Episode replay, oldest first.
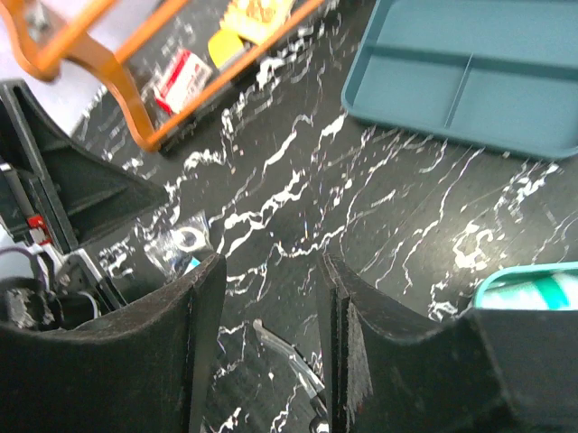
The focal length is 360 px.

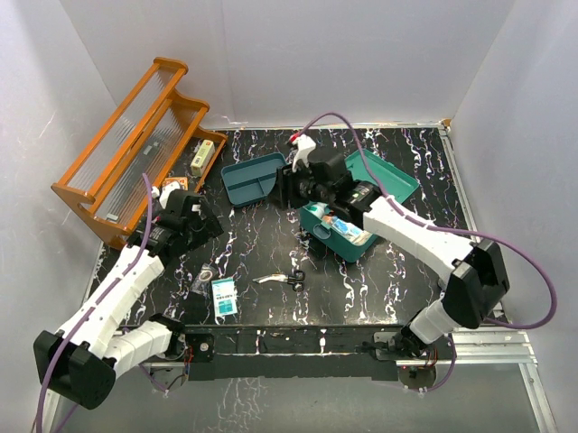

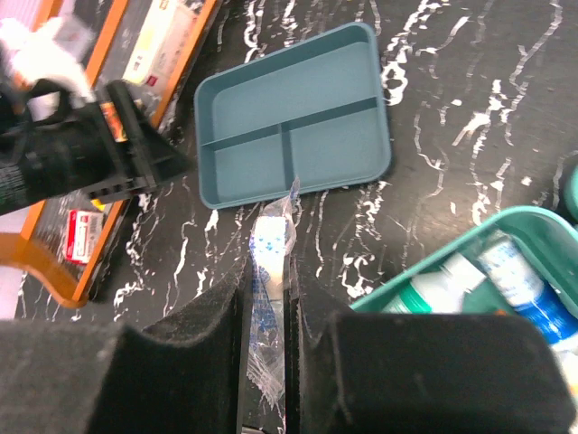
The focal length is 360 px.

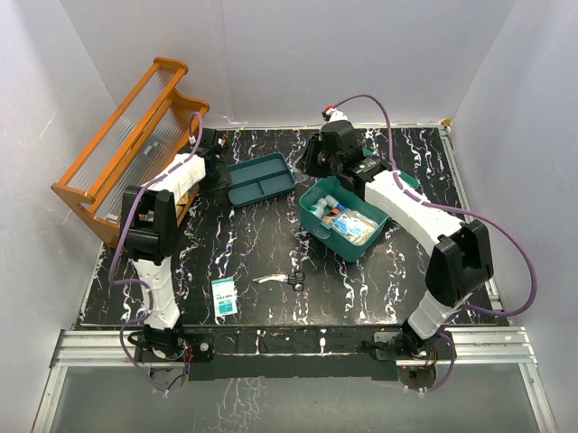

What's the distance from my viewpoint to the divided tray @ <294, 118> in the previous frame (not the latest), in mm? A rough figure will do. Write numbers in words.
Three hundred sixty-eight millimetres.
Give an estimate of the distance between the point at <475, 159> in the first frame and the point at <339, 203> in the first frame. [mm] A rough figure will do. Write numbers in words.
One hundred thirty-five millimetres.
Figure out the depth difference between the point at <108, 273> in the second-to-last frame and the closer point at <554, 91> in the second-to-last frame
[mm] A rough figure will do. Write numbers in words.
Two hundred twenty-five millimetres.
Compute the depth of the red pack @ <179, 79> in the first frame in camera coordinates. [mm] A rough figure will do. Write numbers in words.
Four hundred fifty-one millimetres.
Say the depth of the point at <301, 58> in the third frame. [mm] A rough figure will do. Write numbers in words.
Three hundred eighty-six millimetres.
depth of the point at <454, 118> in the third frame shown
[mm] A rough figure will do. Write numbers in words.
Three hundred seventeen millimetres.
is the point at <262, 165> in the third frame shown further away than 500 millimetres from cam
No.
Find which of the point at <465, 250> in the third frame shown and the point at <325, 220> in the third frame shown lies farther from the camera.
The point at <325, 220> in the third frame shown.
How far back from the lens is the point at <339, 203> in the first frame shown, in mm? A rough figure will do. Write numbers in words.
Three hundred seventy-three millimetres.
